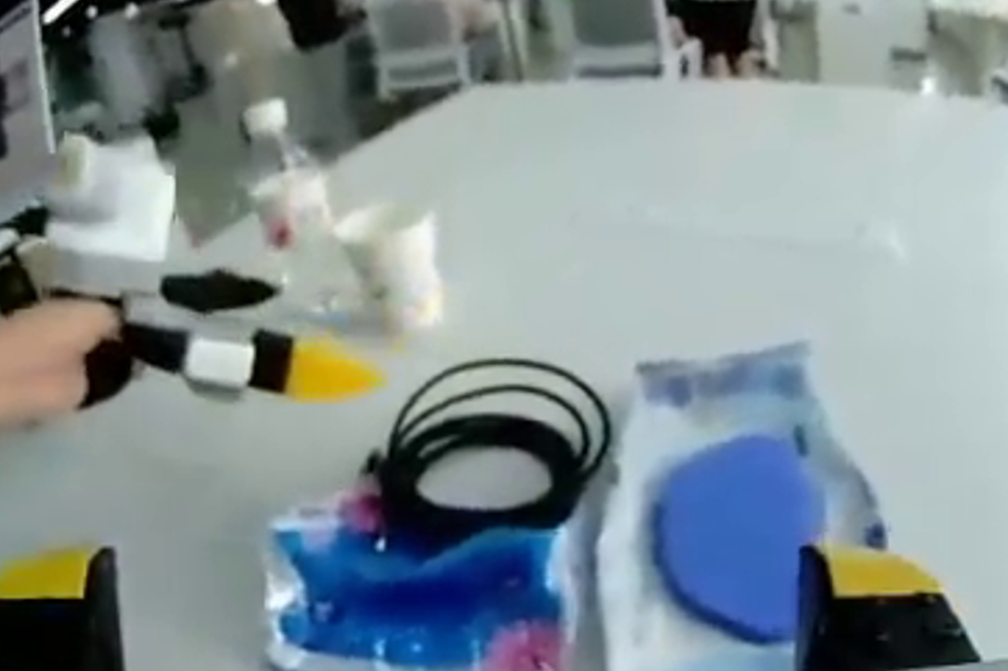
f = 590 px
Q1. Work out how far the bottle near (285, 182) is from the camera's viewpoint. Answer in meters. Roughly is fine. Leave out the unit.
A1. 0.43

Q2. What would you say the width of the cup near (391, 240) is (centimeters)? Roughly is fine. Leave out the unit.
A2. 6

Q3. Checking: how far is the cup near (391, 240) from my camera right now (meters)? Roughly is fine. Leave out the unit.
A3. 0.39

